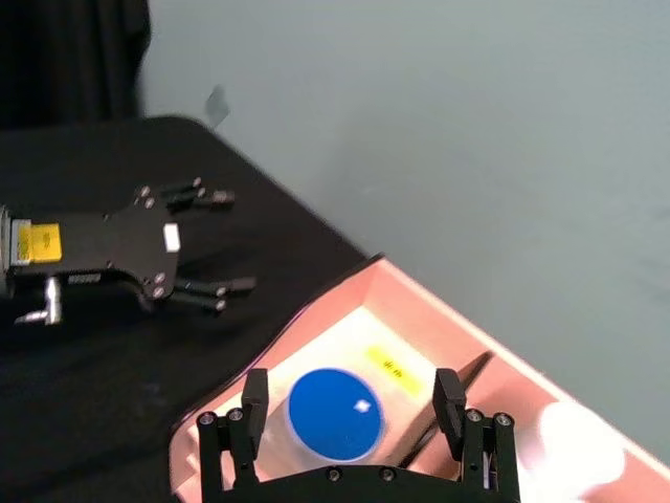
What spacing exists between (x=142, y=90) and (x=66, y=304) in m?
0.628

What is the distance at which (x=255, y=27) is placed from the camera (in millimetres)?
577

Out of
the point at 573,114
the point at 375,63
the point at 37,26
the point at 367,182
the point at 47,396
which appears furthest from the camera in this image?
the point at 37,26

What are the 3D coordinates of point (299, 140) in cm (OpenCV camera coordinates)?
(-4.6, -15.9, 59.0)

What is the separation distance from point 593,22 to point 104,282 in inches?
16.35

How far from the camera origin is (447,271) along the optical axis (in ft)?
1.613

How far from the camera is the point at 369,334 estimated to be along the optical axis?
1.110 feet

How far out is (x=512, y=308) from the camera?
0.450 meters

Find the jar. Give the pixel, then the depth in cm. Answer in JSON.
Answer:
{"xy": [332, 415], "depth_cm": 21.4}

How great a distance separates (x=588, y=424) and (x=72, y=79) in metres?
0.916

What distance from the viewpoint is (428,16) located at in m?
0.410

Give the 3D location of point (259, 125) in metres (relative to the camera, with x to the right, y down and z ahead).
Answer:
(-0.114, -0.197, 0.640)

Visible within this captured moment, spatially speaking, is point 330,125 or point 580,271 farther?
point 330,125

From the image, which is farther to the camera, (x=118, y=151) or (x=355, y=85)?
(x=118, y=151)

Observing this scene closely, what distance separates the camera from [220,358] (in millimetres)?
383

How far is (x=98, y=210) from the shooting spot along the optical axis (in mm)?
496

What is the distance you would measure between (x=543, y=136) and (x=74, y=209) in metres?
0.516

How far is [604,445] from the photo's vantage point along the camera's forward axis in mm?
175
